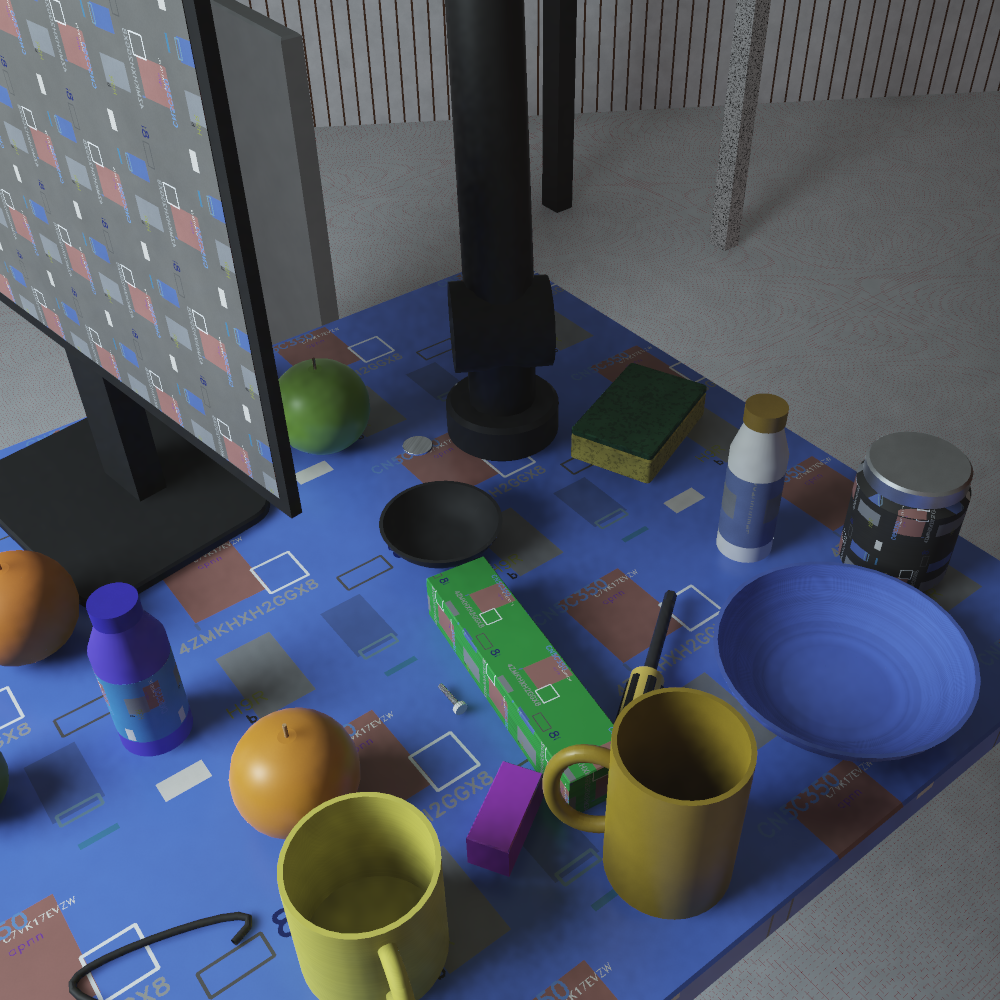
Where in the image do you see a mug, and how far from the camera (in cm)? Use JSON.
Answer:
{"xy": [653, 829], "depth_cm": 57.8}

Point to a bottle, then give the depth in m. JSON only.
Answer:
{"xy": [137, 672], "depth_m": 0.671}

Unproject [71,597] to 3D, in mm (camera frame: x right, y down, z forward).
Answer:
(-296, 67, 768)

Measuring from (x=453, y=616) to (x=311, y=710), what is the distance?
0.129 m

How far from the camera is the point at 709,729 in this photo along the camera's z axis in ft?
2.044

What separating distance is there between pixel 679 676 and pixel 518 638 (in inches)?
4.58

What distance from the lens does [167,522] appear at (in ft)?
2.883

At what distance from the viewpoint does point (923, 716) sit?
0.719 m

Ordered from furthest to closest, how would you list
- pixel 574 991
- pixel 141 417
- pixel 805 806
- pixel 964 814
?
pixel 964 814 → pixel 141 417 → pixel 805 806 → pixel 574 991

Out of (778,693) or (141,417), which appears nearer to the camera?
(778,693)

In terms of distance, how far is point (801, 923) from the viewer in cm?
154.4

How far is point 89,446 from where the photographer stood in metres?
0.955

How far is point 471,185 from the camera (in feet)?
2.747

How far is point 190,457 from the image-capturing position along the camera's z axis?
0.941m

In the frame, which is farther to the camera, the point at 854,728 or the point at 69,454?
the point at 69,454

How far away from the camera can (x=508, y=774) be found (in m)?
0.673

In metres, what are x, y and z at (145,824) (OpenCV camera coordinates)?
(-0.217, 0.199, 0.683)

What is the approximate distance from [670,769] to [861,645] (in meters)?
0.200

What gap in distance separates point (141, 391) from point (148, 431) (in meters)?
0.131
